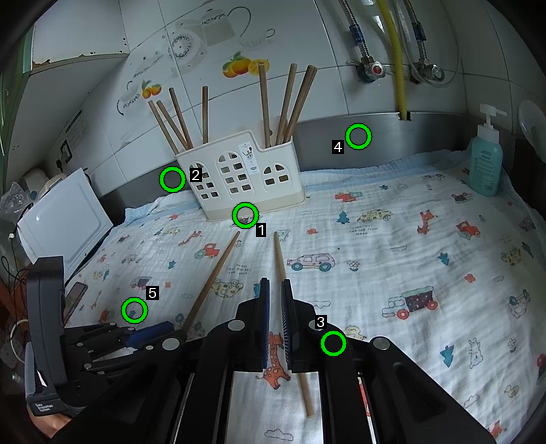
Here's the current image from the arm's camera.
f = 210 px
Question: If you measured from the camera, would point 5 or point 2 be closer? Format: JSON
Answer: {"answer": "point 5"}

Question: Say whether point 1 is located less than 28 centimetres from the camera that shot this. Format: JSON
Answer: {"answer": false}

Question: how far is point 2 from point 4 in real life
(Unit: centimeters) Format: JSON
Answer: {"answer_cm": 46.0}

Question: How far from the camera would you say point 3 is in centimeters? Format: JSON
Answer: {"answer_cm": 6.3}

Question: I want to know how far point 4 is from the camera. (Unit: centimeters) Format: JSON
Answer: {"answer_cm": 36.9}

